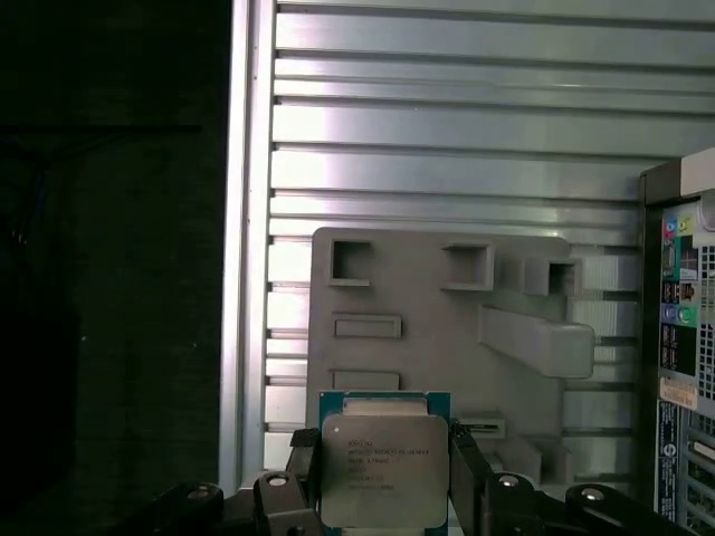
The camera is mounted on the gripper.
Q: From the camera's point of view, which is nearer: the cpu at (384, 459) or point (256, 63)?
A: the cpu at (384, 459)
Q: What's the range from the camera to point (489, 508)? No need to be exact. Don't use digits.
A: ten centimetres
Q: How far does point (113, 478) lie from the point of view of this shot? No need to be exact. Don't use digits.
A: one hundred eighteen centimetres
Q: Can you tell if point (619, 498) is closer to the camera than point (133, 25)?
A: yes
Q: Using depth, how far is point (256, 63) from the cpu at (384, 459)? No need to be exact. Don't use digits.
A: thirty-five centimetres
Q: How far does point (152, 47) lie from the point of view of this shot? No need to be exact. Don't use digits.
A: one hundred eighteen centimetres
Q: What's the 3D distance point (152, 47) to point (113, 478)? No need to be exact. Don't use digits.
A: one hundred seventeen centimetres
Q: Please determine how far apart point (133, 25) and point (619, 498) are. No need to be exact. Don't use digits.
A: one hundred forty-six centimetres
